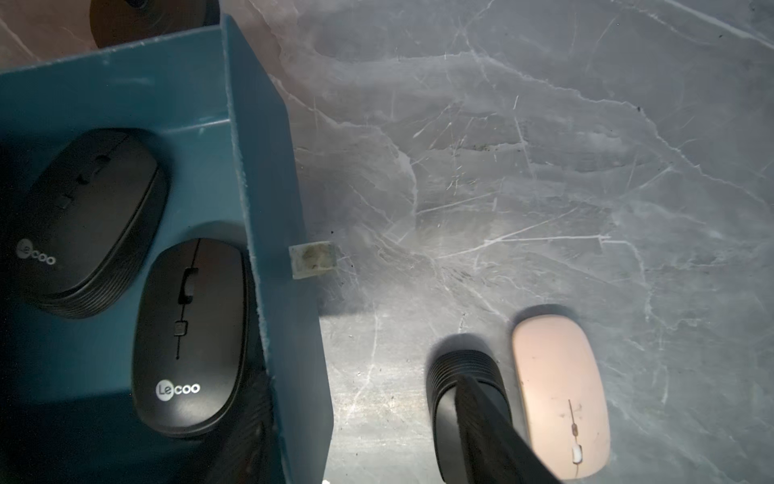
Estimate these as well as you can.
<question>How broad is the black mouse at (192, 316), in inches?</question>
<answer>2.1in.</answer>
